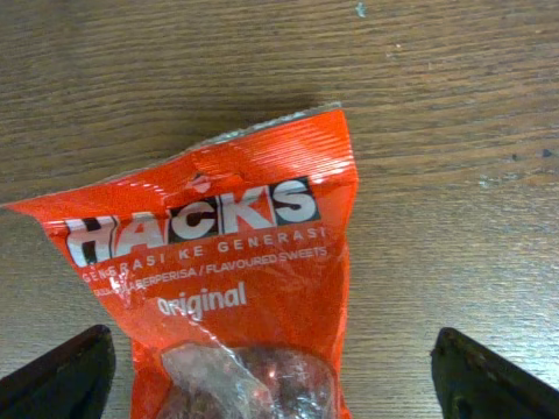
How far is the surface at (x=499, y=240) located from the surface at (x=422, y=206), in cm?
Around 3.2 cm, point to point.
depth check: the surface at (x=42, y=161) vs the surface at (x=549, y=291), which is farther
Farther: the surface at (x=42, y=161)
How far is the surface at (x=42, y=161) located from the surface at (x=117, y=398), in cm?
Roughly 11.3 cm in a straight line.
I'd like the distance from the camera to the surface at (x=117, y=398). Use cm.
That's 16.7 cm.
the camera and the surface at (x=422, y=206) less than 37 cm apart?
yes
